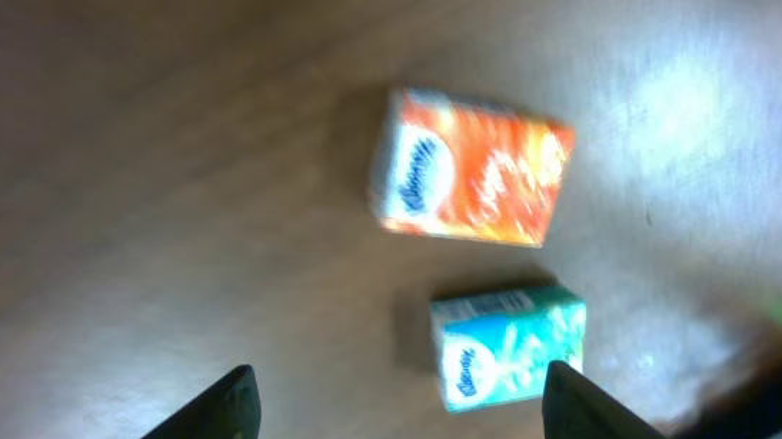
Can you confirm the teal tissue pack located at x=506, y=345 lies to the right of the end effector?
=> yes
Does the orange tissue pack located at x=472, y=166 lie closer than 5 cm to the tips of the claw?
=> no
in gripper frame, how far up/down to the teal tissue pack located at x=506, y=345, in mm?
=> Move 78 mm down.
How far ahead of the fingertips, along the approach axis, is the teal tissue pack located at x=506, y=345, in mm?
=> Estimated 104 mm.
